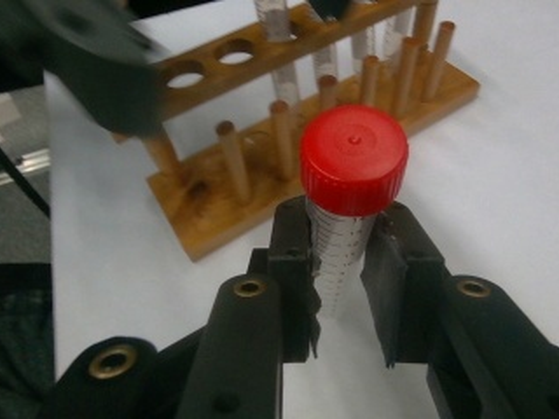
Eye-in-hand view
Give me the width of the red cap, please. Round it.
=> 0.02 meters
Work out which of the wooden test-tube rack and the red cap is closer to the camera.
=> the red cap
